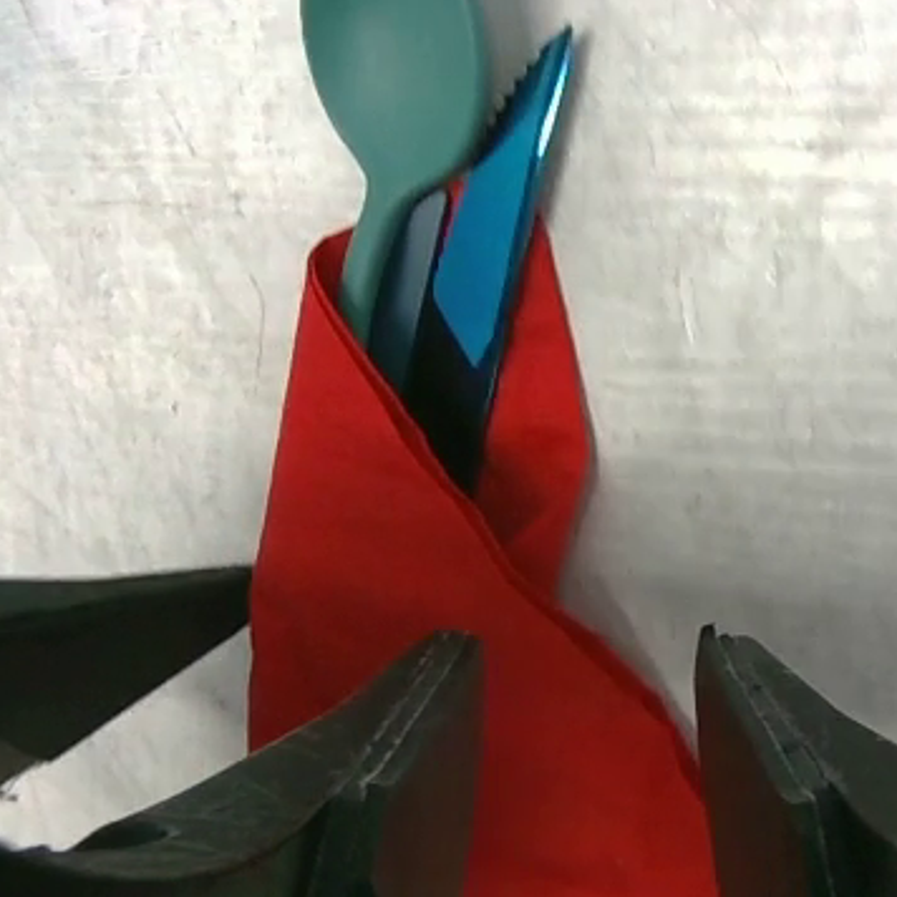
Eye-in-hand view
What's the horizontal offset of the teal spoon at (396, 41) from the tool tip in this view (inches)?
For the teal spoon at (396, 41): 1.1 inches to the left.

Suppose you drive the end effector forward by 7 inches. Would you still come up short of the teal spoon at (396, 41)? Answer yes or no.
No

